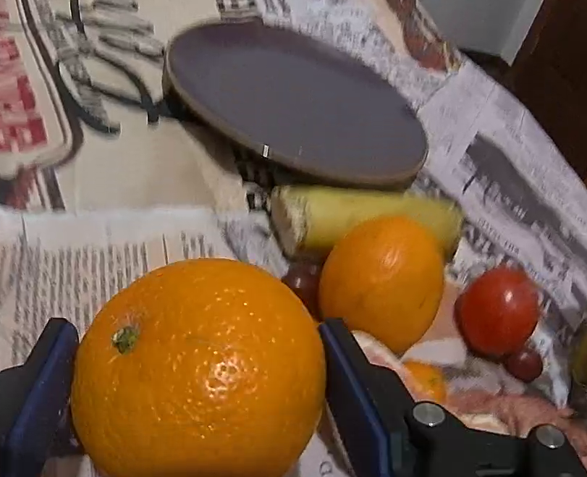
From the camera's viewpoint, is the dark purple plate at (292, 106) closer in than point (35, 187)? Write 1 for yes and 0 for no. 0
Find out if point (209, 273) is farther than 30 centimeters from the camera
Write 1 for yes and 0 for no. 0
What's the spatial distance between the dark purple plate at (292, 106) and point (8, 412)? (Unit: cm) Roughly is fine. 27
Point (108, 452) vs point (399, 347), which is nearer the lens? point (108, 452)
